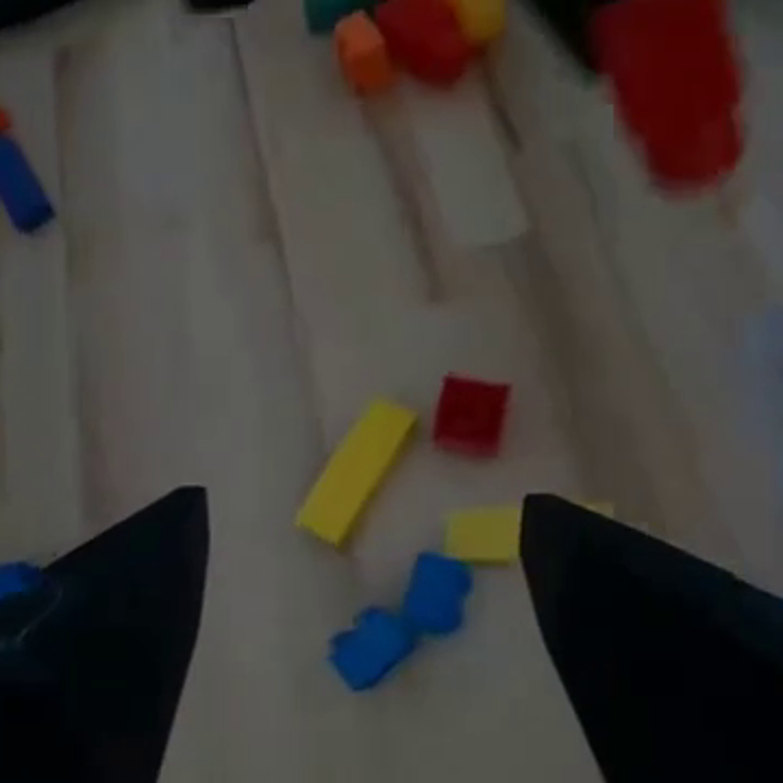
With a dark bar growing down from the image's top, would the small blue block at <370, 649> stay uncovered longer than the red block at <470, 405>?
Yes.
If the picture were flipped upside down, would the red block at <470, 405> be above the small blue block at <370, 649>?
No.
